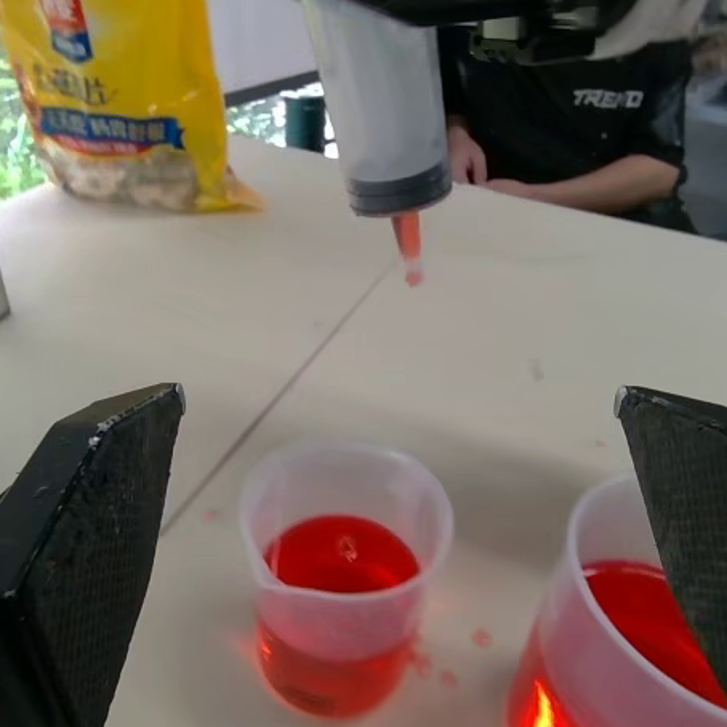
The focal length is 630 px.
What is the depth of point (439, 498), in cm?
23.3
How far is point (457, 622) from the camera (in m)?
0.28
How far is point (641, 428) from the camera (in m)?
0.09
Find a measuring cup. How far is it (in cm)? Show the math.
Position in the image: (333, 649)
Endpoints: (257, 580), (431, 580)
Size in the image = 431 - 257 = 174 px
Physical size: about 5.9 cm
Depth = focal length * physical size / size in the image = 630 * 5.9 / 174 = 21.4 cm
